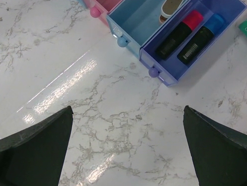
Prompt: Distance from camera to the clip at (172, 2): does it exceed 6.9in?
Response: Yes

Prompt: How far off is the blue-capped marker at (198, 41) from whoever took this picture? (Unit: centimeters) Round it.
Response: Approximately 34cm

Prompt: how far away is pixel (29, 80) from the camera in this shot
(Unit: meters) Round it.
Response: Approximately 0.38m

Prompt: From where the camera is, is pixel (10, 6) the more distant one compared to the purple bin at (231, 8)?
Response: Yes

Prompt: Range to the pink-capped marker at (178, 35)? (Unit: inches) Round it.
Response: Approximately 14in

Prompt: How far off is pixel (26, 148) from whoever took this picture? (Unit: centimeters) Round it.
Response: Approximately 9cm

